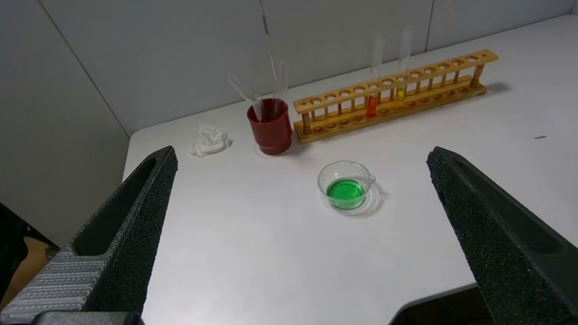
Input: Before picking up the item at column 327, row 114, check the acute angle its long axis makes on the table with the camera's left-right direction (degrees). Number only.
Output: 12
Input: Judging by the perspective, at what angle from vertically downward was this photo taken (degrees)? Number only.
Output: 45
